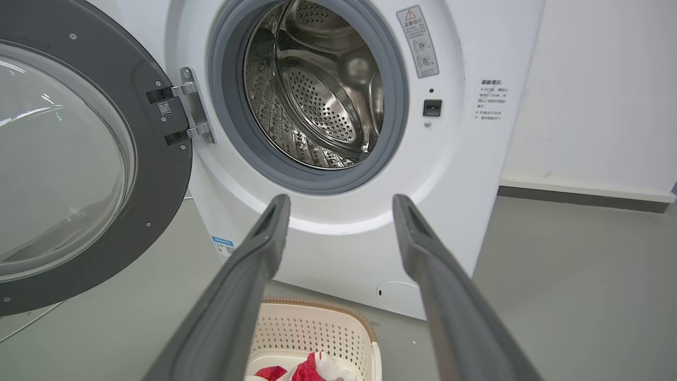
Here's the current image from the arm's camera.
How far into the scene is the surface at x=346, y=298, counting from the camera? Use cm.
~61.6 centimetres
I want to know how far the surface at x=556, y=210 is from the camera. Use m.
~0.861 metres
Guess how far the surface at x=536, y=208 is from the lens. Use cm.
~88.0 centimetres
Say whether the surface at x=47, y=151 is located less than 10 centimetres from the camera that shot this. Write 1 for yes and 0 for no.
0
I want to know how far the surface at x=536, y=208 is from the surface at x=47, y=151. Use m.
~1.211 metres
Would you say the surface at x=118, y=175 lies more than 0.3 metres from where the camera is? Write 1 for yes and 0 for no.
1
